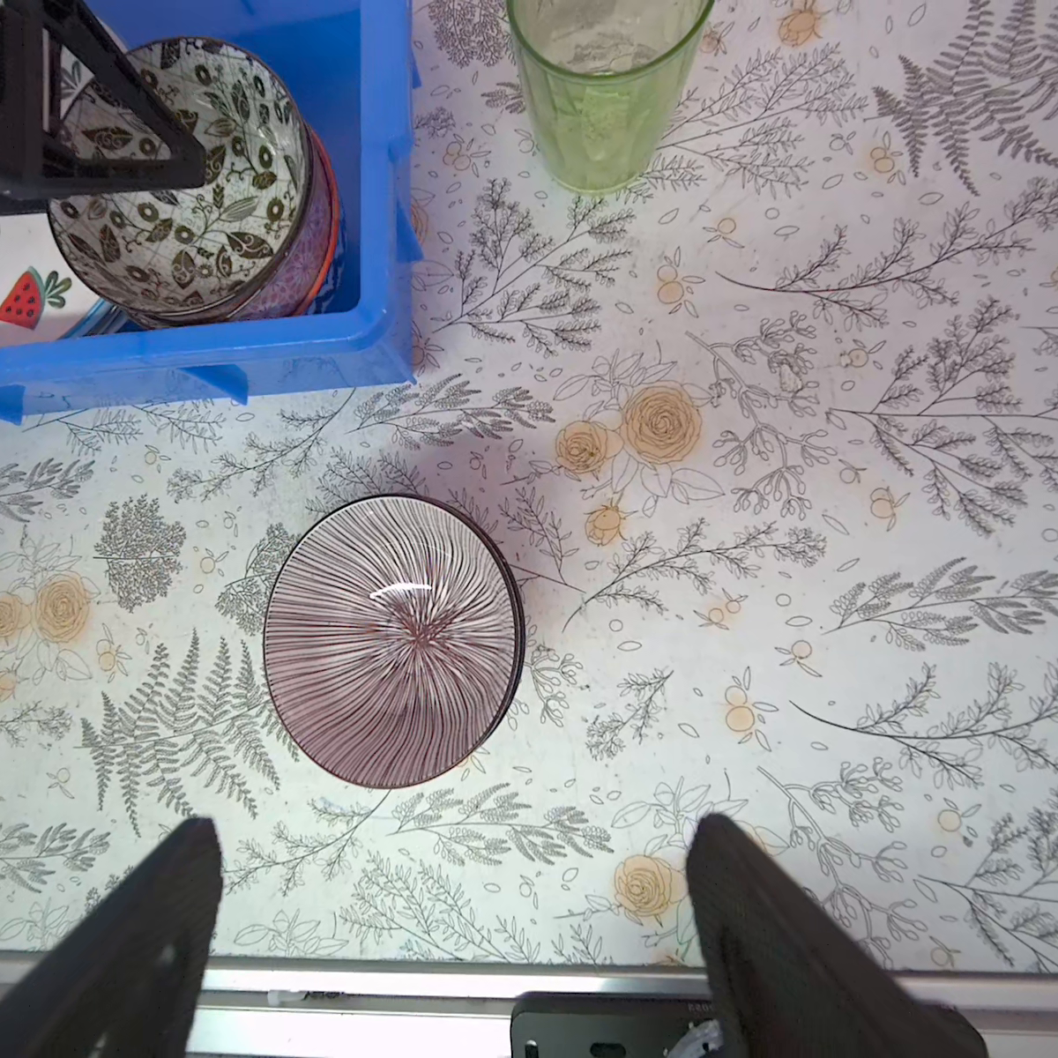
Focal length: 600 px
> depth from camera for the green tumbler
238 mm
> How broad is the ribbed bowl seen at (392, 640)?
116 mm
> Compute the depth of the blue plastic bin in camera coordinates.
265 mm
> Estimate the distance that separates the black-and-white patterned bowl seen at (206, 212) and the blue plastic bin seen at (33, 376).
113 mm
